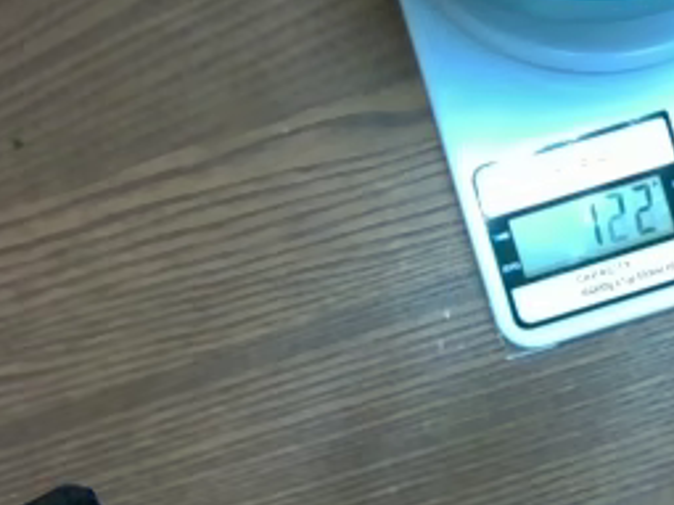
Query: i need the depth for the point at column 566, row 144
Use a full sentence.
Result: The z-distance from the camera to the point at column 566, row 144 is 27.3 centimeters.
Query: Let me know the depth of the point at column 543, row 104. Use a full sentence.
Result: From the viewpoint of this photo, the point at column 543, row 104 is 27.5 centimeters away.
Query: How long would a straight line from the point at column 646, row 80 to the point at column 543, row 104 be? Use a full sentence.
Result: The real-world distance between the point at column 646, row 80 and the point at column 543, row 104 is approximately 3.5 centimeters.
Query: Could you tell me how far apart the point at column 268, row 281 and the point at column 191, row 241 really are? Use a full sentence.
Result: A string stretched from the point at column 268, row 281 to the point at column 191, row 241 would measure 3.1 centimeters.
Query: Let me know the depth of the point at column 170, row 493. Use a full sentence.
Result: The point at column 170, row 493 appears at a camera distance of 31.2 centimeters.
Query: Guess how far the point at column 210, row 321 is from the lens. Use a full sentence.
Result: The point at column 210, row 321 sits 31.5 centimeters from the camera.
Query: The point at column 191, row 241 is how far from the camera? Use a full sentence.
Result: Seen from the camera, the point at column 191, row 241 lies at a depth of 32.0 centimeters.
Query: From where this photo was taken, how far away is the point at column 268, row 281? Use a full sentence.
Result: The point at column 268, row 281 is at a depth of 31.2 centimeters.
